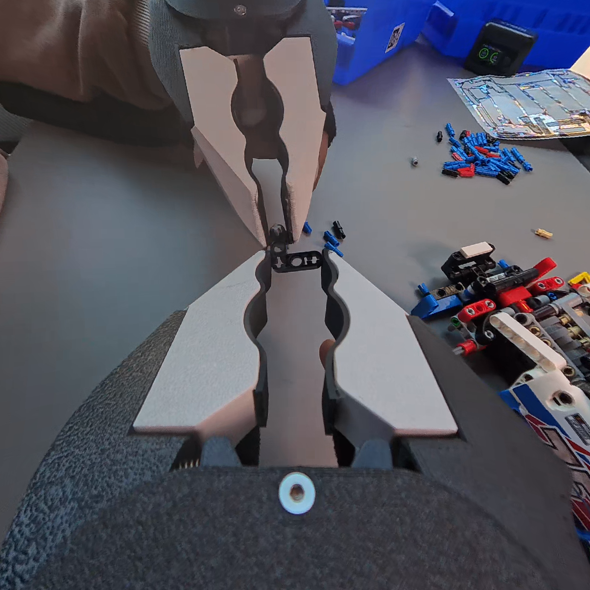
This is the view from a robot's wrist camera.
[request] Less than 0.12 m between the lens and the point at [182, 199]? Answer yes or no.
[reply] no
[request] Find the distance between the point at [548, 29] and the camera.
[reply] 0.458 m
[request] From where the camera is, is the point at [274, 109] the more distant one compared to the point at [41, 295]? Answer yes or no.
[reply] no
[request] Please tell me the depth of the point at [271, 50] as seen from the camera.
[reply] 0.143 m
